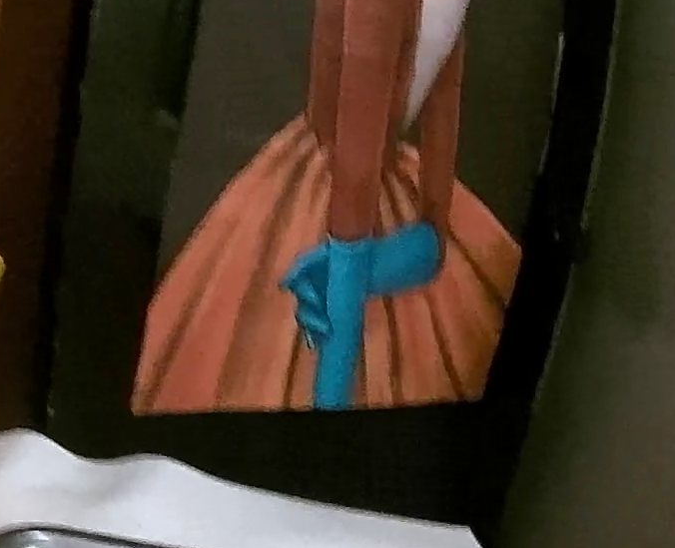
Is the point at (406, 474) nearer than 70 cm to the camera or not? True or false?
false
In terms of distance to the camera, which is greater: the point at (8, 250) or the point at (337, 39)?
the point at (337, 39)
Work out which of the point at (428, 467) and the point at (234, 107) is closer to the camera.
the point at (234, 107)
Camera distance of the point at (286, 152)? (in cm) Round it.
approximately 81 cm
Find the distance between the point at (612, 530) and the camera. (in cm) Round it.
approximately 121 cm
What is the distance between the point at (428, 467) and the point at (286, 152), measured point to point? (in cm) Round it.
approximately 55 cm
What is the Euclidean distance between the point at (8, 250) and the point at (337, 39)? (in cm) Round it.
approximately 45 cm
